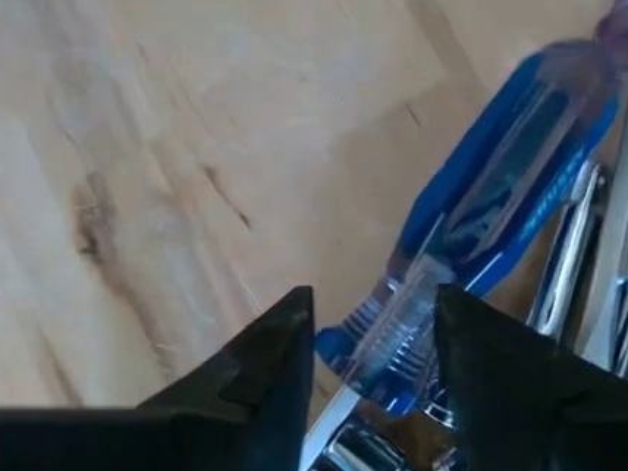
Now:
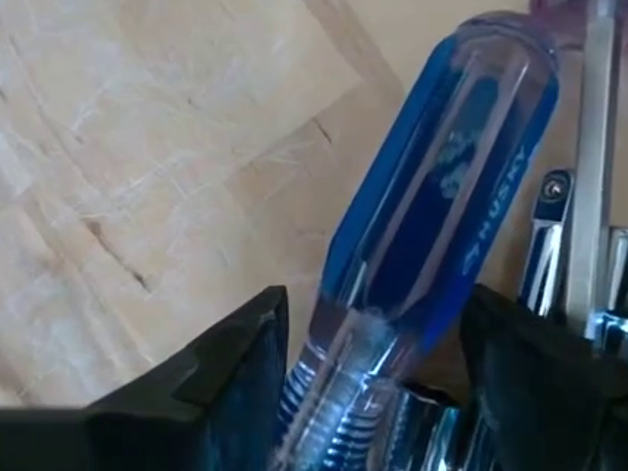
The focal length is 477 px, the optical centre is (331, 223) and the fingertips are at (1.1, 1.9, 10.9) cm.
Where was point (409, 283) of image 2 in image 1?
[475, 241]
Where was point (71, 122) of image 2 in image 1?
[201, 84]
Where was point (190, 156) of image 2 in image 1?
[298, 122]
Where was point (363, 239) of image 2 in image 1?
[440, 205]
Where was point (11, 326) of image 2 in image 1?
[130, 246]
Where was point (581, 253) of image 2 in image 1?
[613, 230]
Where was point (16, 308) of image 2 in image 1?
[136, 232]
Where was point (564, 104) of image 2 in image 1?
[617, 117]
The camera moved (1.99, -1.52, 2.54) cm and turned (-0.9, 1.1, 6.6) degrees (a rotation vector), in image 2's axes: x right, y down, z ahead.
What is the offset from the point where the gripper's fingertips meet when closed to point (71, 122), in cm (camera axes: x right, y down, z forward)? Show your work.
Match in image 1: (201, 84)
Lens distortion: small
With the camera's turn undone = (201, 84) rotated by (0.9, -1.1, -6.6) degrees = (175, 92)
Disparity in x = 175 − 71 = 104 px
Pixels from centre = 175 − 331 = -156 px
Depth = (focal length × move right − pixels from centre × move ahead) ÷ disparity = (477 × 1.99 − (-156) × 2.54) ÷ 104 = (949.23 − (-396.24)) ÷ 104 = 1345.47 ÷ 104 = 12.9 cm
Right of the camera = (x − centre x) × depth ÷ focal length = (71 − 331) × 12.9 ÷ 477 = -7.0 cm
Down from the camera = (y − centre y) × depth ÷ focal length = (122 − 223) × 12.9 ÷ 477 = -2.7 cm
Offset = (right, down, depth) − fingertips = (-7.0, -2.7, 12.9) − (1.1, 1.9, 10.9) = (-8.1, -4.6, 2.0) cm
Between the fingers? no
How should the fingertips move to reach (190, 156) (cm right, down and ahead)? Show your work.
Match in image 1: (298, 122)
Lens distortion: small
With the camera's turn undone = (298, 122) rotated by (0.9, -1.1, -6.6) degrees = (277, 119)
Disparity in x = 277 − 190 = 87 px
Pixels from centre = 277 − 331 = -54 px
Depth = (focal length × move right − pixels from centre × move ahead) ÷ disparity = (477 × 1.99 − (-54) × 2.54) ÷ 87 = (949.23 − (-137.16)) ÷ 87 = 1086.39 ÷ 87 = 12.5 cm
Right of the camera = (x − centre x) × depth ÷ focal length = (190 − 331) × 12.5 ÷ 477 = -3.7 cm
Down from the camera = (y − centre y) × depth ÷ focal length = (156 − 223) × 12.5 ÷ 477 = -1.8 cm
Offset = (right, down, depth) − fingertips = (-3.7, -1.8, 12.5) − (1.1, 1.9, 10.9) = (-4.8, -3.7, 1.6) cm
Between the fingers? no
